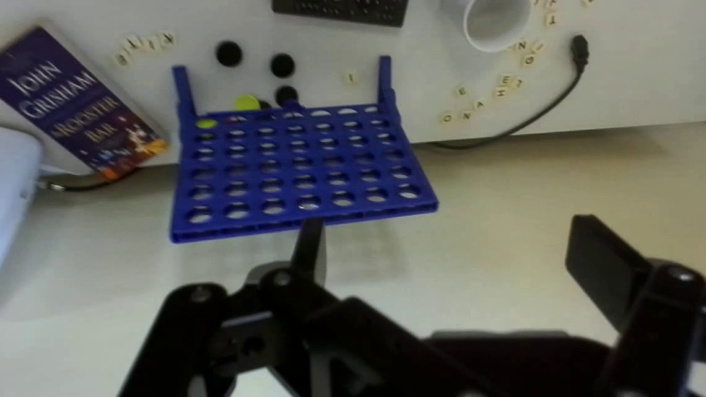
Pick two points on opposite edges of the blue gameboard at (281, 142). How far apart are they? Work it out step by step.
Physical span ~ 24.3 cm
Edge pixels: (180, 155), (401, 128)
Span in pixels = sqrt((401 - 180)**2 + (155 - 128)**2) = 223 px
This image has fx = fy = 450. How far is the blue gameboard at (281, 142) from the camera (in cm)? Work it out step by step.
Depth = focal length * physical span / span in pixels = 450 * 24.3 / 223 = 49.0 cm
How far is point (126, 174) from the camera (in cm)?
68.0
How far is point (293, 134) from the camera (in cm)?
52.2
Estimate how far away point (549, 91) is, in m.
0.714
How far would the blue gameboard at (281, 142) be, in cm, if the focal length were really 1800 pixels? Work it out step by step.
Depth = focal length * physical span / span in pixels = 1800 * 24.3 / 223 = 196.1 cm
